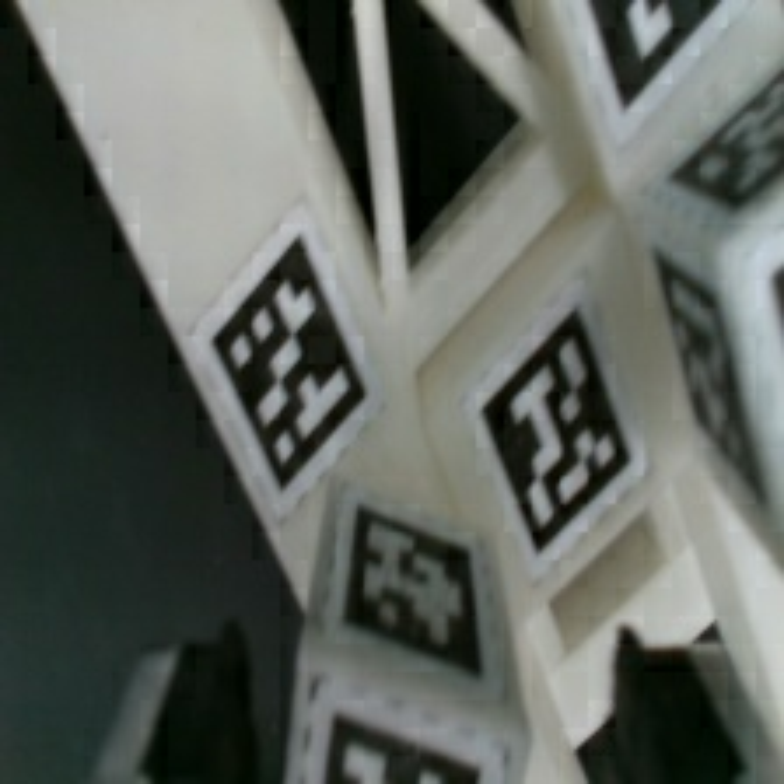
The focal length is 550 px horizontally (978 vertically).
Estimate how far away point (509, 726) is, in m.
0.077
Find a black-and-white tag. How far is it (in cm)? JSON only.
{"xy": [285, 351], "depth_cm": 9.9}
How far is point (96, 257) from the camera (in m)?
0.194
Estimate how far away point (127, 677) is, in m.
0.225
